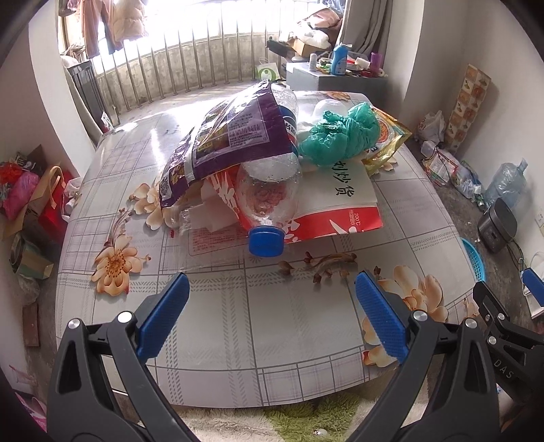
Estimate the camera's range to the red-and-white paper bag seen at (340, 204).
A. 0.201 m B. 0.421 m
A.
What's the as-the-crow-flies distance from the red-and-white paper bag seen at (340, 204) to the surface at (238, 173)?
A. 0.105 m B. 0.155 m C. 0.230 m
A.
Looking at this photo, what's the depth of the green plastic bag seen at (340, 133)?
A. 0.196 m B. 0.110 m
A.
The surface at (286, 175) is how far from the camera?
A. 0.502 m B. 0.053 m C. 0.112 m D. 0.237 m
D.
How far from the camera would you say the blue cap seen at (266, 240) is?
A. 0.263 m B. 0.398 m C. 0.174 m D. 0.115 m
C.
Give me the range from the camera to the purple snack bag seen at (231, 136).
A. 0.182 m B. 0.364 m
A.
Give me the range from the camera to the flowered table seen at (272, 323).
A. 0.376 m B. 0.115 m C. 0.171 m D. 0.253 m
C.
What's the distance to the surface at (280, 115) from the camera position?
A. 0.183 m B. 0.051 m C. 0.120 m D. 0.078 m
A.
